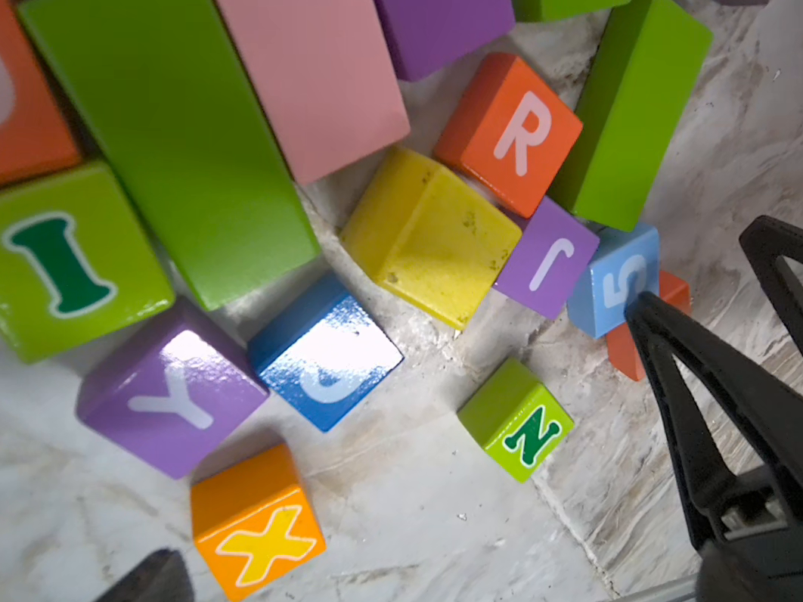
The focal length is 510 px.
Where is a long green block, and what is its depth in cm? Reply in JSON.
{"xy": [656, 41], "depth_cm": 14.2}
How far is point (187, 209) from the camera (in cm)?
10.2
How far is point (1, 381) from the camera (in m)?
0.112
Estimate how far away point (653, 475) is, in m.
0.263
